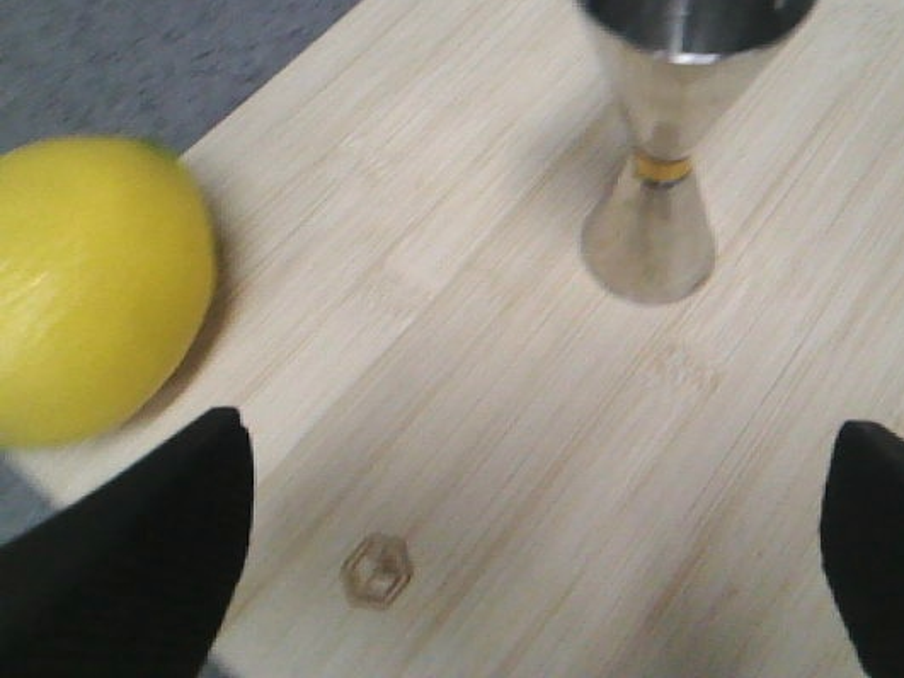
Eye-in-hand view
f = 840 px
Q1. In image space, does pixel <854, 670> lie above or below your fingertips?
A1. below

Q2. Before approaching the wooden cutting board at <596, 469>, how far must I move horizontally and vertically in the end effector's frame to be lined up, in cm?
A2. right by 1.5 centimeters, down by 6.5 centimeters

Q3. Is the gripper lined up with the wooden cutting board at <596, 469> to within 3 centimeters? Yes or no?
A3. no

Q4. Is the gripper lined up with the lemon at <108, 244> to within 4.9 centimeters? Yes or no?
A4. no

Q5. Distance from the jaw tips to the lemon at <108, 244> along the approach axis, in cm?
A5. 8.5 centimeters

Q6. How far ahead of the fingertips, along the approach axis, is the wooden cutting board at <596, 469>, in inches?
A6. 3.5 inches

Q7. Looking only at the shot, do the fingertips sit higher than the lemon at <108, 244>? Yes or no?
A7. no

